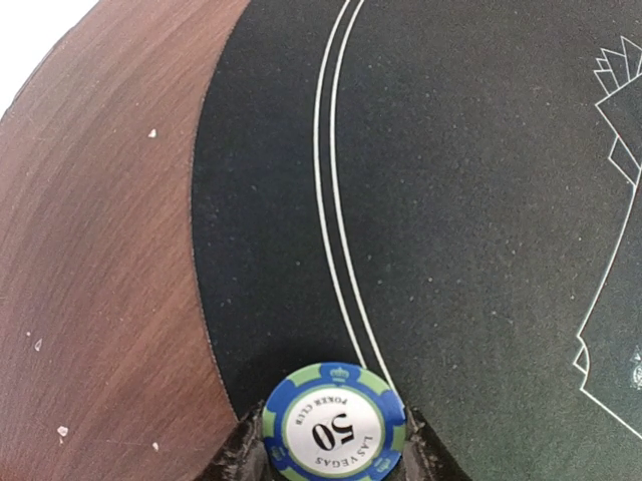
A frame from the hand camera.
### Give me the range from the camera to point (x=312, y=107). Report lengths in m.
About 0.113 metres

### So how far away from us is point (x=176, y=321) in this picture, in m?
About 0.107 metres

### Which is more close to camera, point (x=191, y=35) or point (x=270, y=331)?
Point (x=270, y=331)

